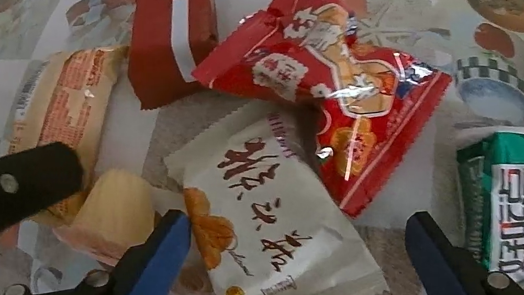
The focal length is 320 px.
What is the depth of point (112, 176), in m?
0.119
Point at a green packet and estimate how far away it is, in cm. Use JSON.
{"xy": [517, 187], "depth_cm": 10.0}
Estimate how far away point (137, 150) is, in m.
0.146
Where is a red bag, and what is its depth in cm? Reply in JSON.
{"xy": [296, 52], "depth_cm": 10.6}
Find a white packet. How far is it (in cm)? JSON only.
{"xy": [285, 258], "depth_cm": 10.9}
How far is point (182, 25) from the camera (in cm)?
13.6
